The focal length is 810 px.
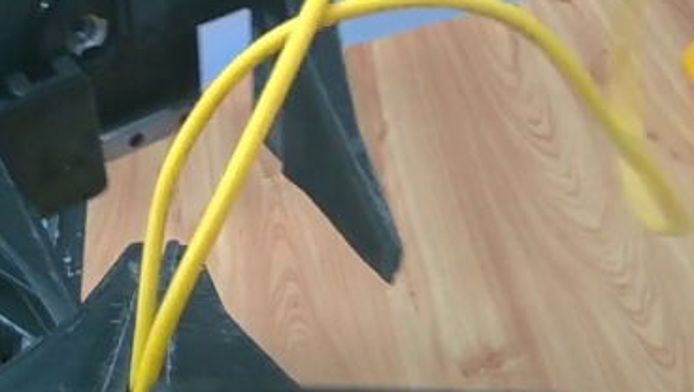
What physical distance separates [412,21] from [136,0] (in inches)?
21.56

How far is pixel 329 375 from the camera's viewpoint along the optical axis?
0.55 meters

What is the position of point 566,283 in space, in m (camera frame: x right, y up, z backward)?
(0.137, -0.056, -0.562)

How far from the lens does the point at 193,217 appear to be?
649mm

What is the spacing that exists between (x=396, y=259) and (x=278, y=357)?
33.7 centimetres

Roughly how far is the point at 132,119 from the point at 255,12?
55mm

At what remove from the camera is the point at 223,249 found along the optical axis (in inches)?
24.68

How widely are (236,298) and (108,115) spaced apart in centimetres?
35.7

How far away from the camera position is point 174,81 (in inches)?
10.55

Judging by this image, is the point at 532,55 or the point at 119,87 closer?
the point at 119,87

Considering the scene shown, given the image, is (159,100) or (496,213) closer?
(159,100)

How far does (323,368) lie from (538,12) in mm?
361

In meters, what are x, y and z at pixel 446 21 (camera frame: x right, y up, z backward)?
(0.083, 0.153, -0.734)

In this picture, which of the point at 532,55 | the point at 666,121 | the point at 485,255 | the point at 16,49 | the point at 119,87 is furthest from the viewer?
the point at 532,55

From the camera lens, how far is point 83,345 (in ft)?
0.29

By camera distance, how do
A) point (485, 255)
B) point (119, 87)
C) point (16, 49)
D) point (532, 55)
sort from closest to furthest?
point (16, 49) < point (119, 87) < point (485, 255) < point (532, 55)

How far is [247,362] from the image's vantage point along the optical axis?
0.09 m

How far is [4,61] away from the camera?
217 millimetres

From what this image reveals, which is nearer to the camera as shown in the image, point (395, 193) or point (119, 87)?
point (119, 87)

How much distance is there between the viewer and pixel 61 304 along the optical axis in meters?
0.20

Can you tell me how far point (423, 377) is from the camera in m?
0.54

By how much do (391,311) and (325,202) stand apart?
323 millimetres

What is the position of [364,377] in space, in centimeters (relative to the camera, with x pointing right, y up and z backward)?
(0.9, -11.8, -54.5)
